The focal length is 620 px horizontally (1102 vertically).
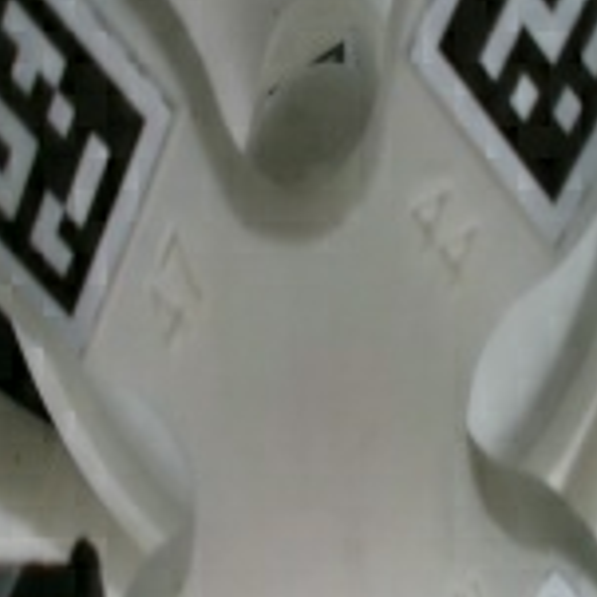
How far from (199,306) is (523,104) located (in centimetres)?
4.5

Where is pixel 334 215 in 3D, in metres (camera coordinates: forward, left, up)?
(0.083, -0.005, 0.006)

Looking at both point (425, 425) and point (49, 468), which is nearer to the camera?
point (425, 425)

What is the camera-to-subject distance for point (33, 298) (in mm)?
87

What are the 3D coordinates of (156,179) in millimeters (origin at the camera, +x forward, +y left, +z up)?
(82, 18, 9)

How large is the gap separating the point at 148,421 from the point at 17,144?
0.458 feet

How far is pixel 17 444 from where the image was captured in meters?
0.21

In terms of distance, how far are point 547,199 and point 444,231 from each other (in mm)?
13

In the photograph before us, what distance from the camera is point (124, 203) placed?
0.08m

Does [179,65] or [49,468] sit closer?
[179,65]

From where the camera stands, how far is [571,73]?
76mm

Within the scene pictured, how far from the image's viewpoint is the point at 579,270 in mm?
195

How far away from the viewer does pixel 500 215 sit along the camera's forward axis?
0.08 m

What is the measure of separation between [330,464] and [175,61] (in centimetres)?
3.8

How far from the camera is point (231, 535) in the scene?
0.09m

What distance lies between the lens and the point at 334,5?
173mm

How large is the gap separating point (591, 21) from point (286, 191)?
0.136 ft

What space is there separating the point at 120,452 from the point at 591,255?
0.16 meters

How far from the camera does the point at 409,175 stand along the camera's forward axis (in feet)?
0.26

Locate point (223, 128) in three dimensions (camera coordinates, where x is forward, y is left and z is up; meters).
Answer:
(0.088, 0.011, 0.013)
